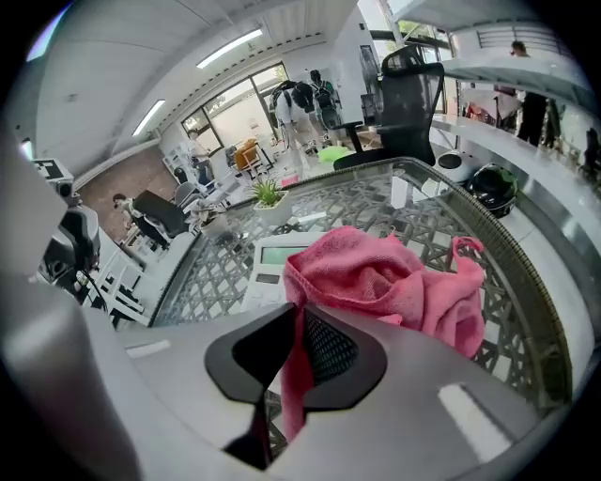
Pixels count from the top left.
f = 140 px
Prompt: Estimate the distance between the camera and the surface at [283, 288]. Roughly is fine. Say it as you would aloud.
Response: Thirteen centimetres

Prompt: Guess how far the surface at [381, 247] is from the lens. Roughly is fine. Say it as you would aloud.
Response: Eleven centimetres

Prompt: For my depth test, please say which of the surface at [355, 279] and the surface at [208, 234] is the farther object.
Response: The surface at [208, 234]

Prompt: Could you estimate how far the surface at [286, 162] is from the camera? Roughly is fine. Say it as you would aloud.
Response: Three hundred fifteen centimetres

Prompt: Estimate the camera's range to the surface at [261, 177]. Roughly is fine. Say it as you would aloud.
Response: Three hundred twenty-four centimetres

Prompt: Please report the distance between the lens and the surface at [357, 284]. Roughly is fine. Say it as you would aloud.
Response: Eleven centimetres

